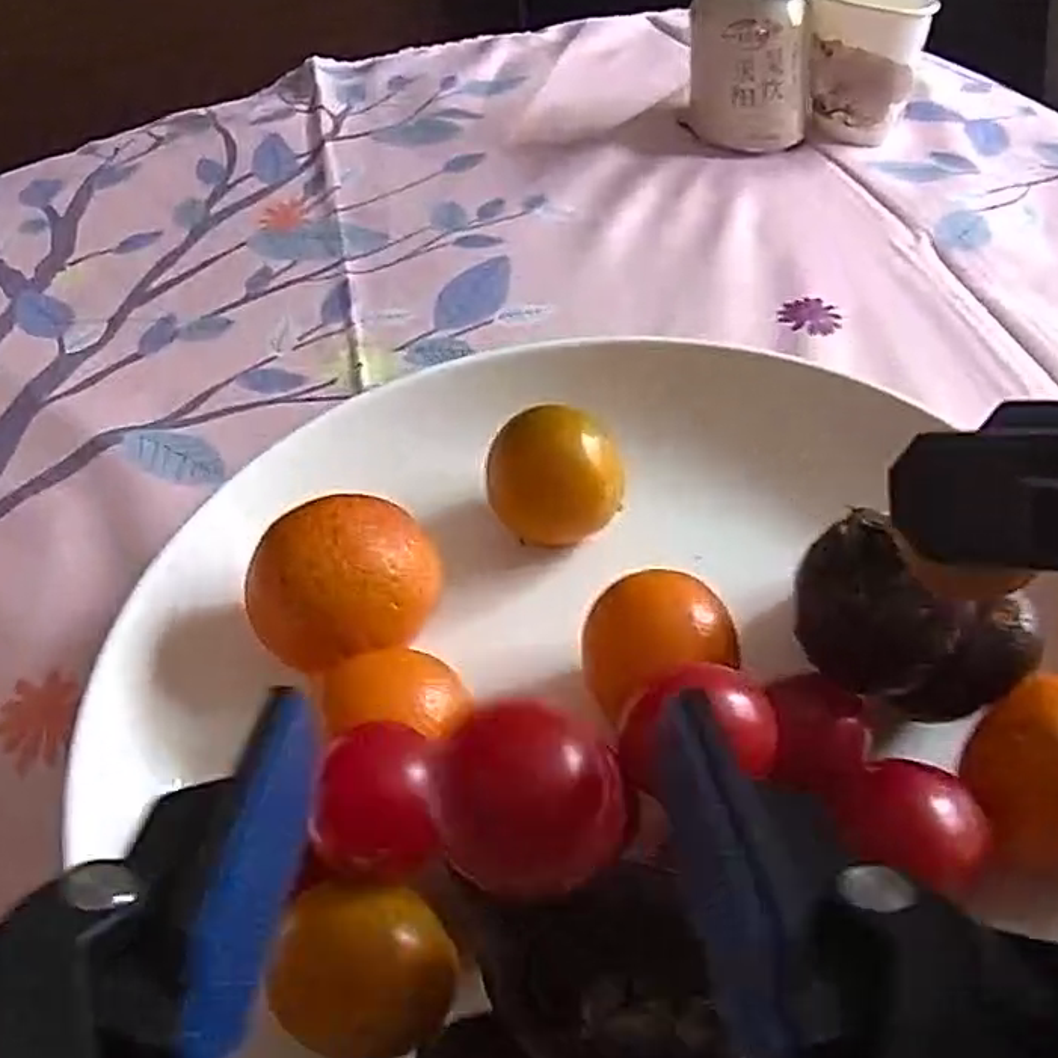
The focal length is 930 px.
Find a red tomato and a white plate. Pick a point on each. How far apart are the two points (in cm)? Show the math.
Red tomato: at (527, 781), depth ≈ 13.3 cm
White plate: at (744, 453), depth ≈ 26.9 cm
Difference across the image ≈ 8.9 cm
Depth difference = 26.9 − 13.3 = 13.6 cm
Total distance = √(difference across the image² + depth difference²) = √(8.9² + 13.6²) = 16.3 cm
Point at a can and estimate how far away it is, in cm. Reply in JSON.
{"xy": [744, 17], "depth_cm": 40.8}
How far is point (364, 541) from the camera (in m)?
0.209
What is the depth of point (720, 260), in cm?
37.8
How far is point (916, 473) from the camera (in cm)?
12.4
